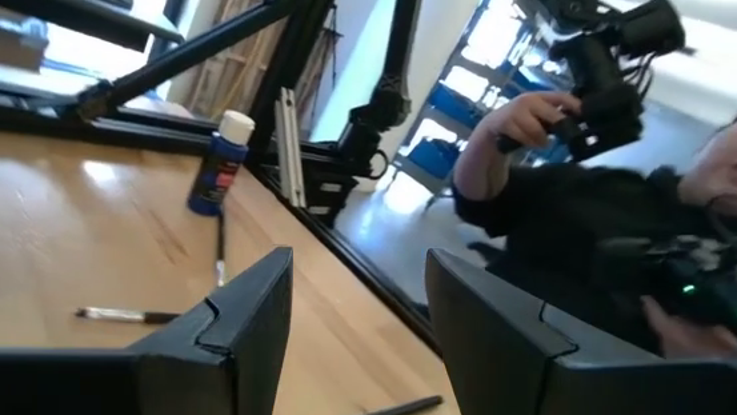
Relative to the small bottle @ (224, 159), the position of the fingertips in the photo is lower.
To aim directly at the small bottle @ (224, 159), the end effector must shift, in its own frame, down.
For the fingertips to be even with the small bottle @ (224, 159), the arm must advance 28 cm.
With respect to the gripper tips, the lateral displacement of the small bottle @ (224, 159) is 10 cm to the left.
